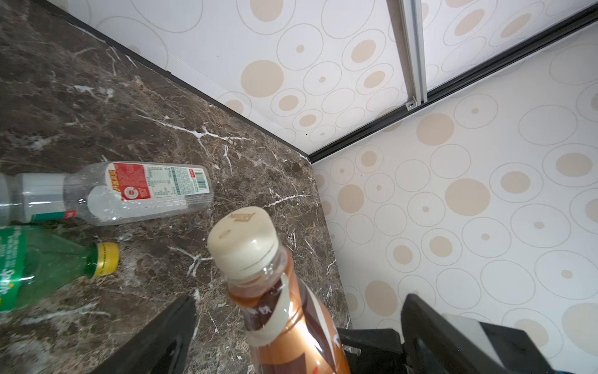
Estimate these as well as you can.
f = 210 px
In a swap of the green bottle at column 57, row 266 and the brown bottle at column 293, row 340, is the green bottle at column 57, row 266's trip across the image toward the right or left? -> right
Moving the green bottle at column 57, row 266 which way, right or left, would make it less off-centre in the picture? -> right
If the two were slid sideways, each keeping its distance from the camera, until they overlapped in the picture, which of the brown bottle at column 293, row 340 or the green bottle at column 57, row 266 would be partly hidden? -> the green bottle
